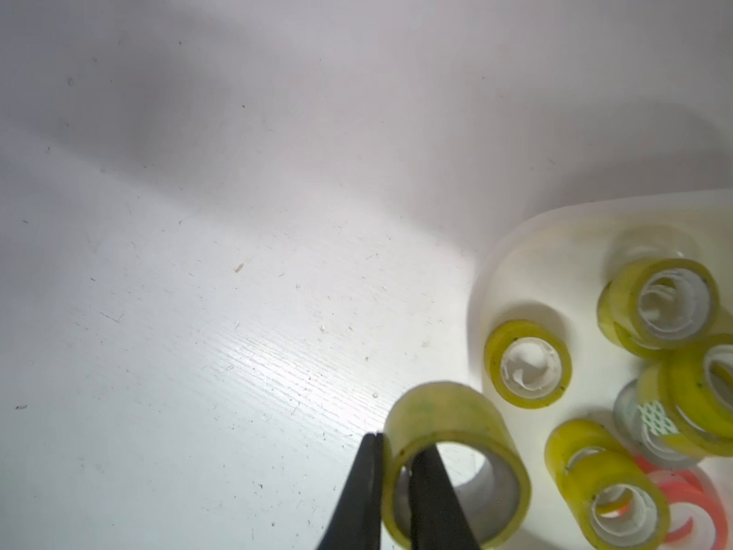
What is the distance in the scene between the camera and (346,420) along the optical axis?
8.66 inches

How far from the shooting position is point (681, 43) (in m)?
0.168

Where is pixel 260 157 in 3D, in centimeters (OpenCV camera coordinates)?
(-7.0, -7.4, 21.5)

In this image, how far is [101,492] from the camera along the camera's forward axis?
25.8 cm

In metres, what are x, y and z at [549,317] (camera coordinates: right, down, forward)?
(0.119, 0.025, 0.189)

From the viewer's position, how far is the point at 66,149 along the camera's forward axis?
0.238 meters

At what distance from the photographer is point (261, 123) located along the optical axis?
213mm

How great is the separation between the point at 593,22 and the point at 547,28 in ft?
0.091

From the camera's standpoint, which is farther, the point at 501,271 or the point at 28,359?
the point at 28,359

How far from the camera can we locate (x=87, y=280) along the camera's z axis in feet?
0.801

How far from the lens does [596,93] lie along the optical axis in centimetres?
17.8

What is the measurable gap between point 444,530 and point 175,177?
0.248 m

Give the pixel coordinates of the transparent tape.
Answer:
[448,414]

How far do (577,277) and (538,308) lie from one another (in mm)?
30

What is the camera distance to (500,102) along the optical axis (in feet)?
0.615

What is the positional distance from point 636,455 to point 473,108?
0.224 meters

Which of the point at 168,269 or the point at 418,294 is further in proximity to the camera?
the point at 168,269

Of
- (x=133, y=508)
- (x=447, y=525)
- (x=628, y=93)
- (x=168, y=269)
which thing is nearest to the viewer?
(x=447, y=525)
